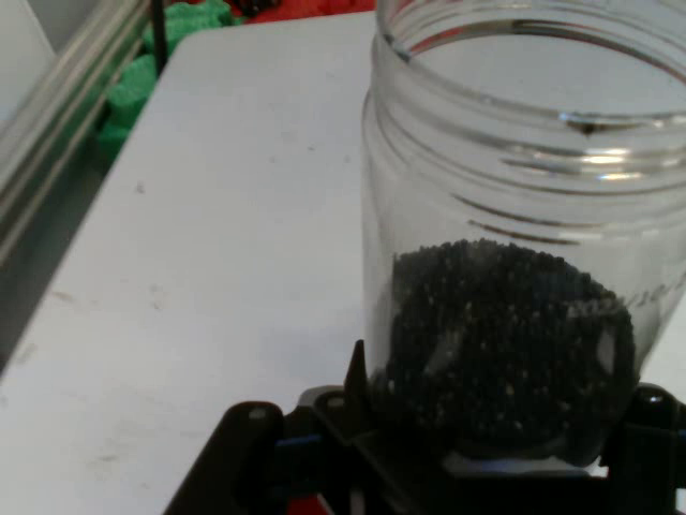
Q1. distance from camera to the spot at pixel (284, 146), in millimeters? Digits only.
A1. 605

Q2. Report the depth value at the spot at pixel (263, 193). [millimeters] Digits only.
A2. 561

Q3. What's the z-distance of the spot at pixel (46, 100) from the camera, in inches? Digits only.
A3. 30.5

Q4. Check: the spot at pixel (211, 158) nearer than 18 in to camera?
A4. Nope

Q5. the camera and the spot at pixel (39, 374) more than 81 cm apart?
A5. Nope

